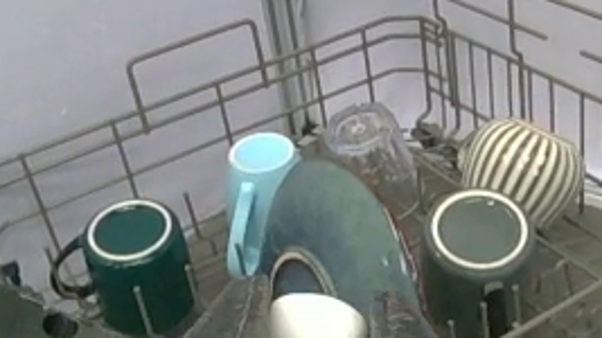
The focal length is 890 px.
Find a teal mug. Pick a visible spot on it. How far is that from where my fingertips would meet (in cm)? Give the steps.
Where the fingertips would meet: pixel (316, 315), depth ≈ 14.9 cm
Teal mug: pixel (262, 158), depth ≈ 74.9 cm
Forward = object depth − fingertip depth = 74.9 − 14.9 = 60.0 cm
Right of the fingertips ≈ -5.6 cm
Down from the fingertips ≈ -6.0 cm
Total distance = √(forward² + right² + down²) = √(60.0² + (-5.6)² + (-6.0)²) = 60.6 cm
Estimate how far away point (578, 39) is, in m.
0.833
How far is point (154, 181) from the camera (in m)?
0.914
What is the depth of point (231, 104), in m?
0.994
